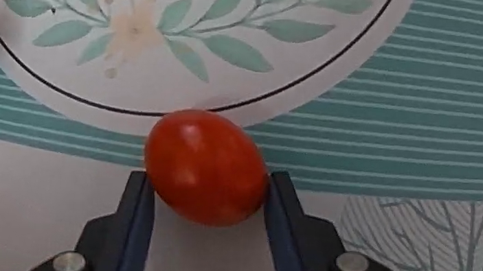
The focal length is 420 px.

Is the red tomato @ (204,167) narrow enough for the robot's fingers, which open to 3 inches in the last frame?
Yep
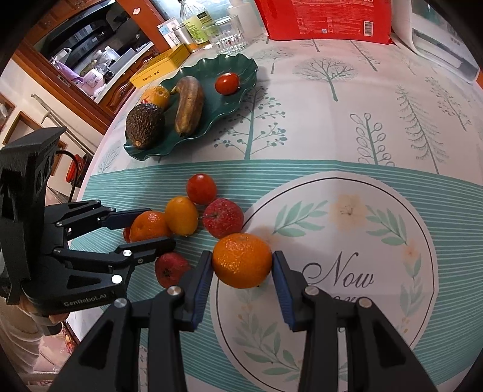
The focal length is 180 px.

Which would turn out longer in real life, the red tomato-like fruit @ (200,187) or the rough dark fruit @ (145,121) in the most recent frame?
The rough dark fruit
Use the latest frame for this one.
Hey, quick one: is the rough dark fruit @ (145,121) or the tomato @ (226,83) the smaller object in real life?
The tomato
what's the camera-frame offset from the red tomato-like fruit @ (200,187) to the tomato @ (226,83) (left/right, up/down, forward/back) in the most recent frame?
Right: 1 inch, then up: 6 inches, then forward: 2 inches
